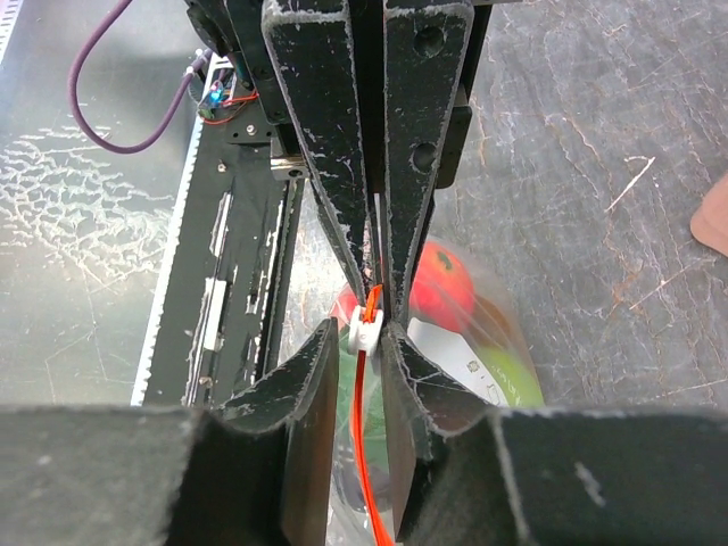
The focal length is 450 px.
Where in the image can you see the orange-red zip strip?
[361, 452]

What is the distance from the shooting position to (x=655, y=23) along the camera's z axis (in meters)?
0.435

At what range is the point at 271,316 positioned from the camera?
43.5cm

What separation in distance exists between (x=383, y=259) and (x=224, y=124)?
1.407 feet

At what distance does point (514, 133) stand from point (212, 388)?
384mm

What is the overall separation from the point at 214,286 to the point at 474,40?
39.1cm

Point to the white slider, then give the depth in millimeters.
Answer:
[367, 325], 149 millimeters

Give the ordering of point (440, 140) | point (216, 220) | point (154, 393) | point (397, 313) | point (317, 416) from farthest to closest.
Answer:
point (216, 220)
point (154, 393)
point (397, 313)
point (440, 140)
point (317, 416)

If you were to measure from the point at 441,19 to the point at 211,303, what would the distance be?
39.8cm

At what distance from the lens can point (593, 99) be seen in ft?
1.397

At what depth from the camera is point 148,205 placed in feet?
1.640

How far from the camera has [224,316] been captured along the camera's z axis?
0.445 metres

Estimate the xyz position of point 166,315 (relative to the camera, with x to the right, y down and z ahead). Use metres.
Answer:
(-0.203, 0.042, 0.455)

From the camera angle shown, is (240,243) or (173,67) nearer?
(240,243)

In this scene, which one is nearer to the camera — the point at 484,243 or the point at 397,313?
the point at 397,313

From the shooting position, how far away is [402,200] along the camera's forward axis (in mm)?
136

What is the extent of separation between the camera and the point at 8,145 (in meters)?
0.572

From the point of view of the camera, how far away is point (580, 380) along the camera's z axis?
0.361 m

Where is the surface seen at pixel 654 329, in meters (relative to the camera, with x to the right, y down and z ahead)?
(0.238, 0.045, 0.360)
